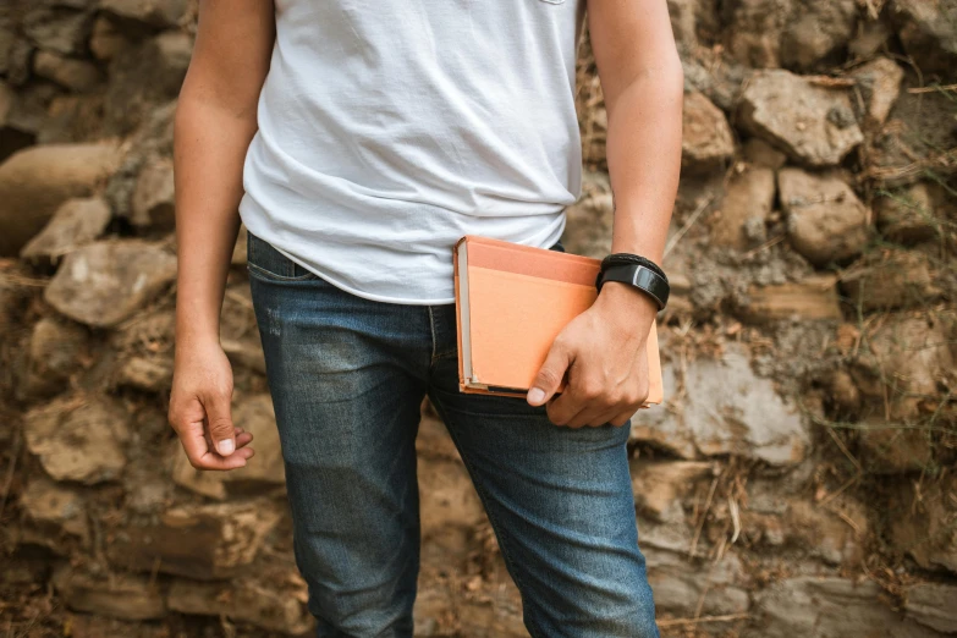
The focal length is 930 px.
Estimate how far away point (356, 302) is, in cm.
92.8
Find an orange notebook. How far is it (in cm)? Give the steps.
Pixel: (522, 313)
Edge pixels: (456, 291), (659, 357)
Size in pixels = sqrt((659 - 456)^2 + (357 - 291)^2) = 213 px
Actual size ≈ 20.2 cm
Distance = focal length * actual size / size in pixels = 930 * 20.2 / 213 = 88.2 cm
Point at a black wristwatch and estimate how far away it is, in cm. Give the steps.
Pixel: (636, 278)
Edge pixels: (601, 265), (669, 290)
Size in pixels = sqrt((669 - 601)^2 + (290 - 265)^2) = 72 px
Actual size ≈ 6.7 cm
Distance = focal length * actual size / size in pixels = 930 * 6.7 / 72 = 86.5 cm
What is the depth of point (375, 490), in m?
0.999
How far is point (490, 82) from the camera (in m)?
0.917
